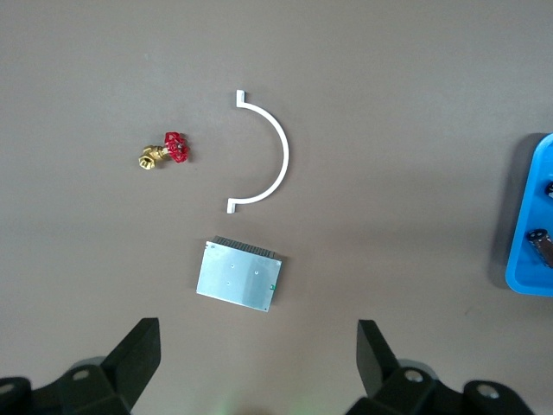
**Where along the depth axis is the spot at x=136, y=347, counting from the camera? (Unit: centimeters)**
About 12.7 centimeters.

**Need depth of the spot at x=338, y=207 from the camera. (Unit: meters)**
0.567 meters from the camera.

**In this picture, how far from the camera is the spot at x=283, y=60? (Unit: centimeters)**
I'd say 52.2 centimeters.

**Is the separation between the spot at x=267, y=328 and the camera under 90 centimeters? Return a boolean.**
True

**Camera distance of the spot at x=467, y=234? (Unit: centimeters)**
The camera is 56.2 centimeters from the spot at x=467, y=234.

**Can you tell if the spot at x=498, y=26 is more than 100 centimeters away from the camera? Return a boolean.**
False

